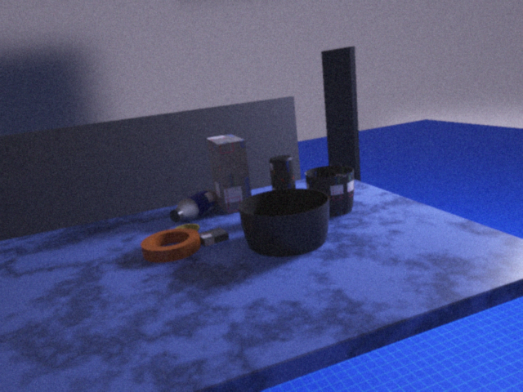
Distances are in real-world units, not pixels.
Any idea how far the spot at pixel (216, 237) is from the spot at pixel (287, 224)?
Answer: around 183 millimetres
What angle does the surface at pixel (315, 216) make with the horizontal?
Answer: around 89°
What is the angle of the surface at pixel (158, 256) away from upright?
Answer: around 0°
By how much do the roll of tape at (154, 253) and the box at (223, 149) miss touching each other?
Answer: around 149 millimetres
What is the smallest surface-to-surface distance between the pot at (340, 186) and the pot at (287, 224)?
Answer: around 48 millimetres
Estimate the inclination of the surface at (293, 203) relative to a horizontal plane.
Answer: around 85°
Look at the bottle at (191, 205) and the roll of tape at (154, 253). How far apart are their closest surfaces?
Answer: around 72 millimetres
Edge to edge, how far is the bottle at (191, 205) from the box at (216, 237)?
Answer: around 104 millimetres
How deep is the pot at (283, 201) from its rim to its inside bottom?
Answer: around 73 millimetres
